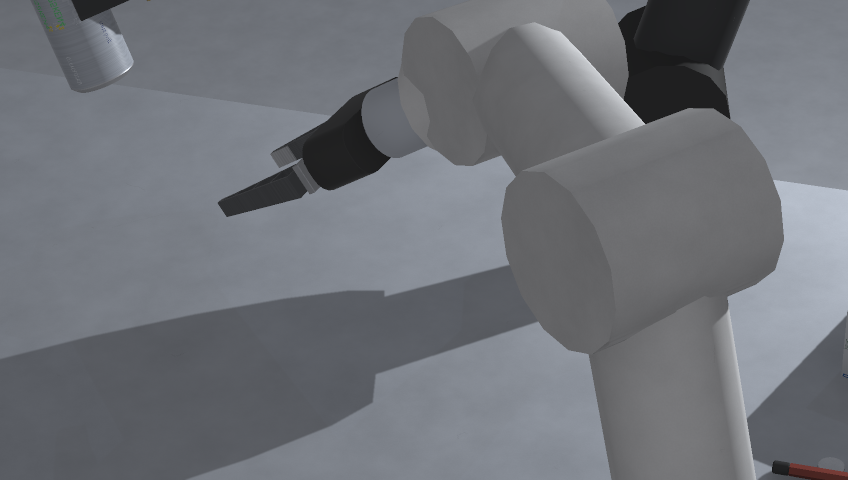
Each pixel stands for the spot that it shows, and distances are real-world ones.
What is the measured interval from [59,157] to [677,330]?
2.971ft

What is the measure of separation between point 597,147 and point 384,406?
50.4cm

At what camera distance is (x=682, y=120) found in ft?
3.816

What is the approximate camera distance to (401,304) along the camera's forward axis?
171.7 cm

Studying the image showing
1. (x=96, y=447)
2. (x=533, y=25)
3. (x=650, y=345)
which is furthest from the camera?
(x=96, y=447)

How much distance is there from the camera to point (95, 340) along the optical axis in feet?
5.544

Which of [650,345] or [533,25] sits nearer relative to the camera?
[650,345]

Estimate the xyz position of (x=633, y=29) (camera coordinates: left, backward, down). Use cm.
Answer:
(-16.2, -167.6, -16.2)

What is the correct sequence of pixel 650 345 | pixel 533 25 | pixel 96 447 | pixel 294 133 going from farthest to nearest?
pixel 294 133, pixel 96 447, pixel 533 25, pixel 650 345

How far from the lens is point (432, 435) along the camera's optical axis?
1580 millimetres

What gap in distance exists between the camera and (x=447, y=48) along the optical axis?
4.578 ft

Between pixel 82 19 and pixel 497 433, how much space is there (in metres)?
0.440

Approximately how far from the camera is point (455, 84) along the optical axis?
1402 millimetres

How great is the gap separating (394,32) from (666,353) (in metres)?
2.723

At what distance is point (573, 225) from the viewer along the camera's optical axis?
1.117m

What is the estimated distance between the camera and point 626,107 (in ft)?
4.117

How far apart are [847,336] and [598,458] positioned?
0.211 m

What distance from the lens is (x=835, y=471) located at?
151.9cm

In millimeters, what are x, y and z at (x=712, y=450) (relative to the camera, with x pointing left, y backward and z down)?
(-156, -1172, 114)

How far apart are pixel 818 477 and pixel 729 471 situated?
1.175 ft

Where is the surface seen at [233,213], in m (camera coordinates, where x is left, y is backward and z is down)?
(0.139, -1.580, -0.019)

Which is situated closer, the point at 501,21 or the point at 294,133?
the point at 501,21

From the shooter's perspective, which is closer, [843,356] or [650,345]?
[650,345]
